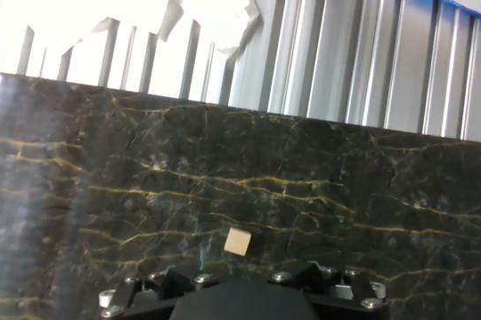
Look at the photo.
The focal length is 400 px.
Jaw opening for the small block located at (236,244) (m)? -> ~0.020 meters.
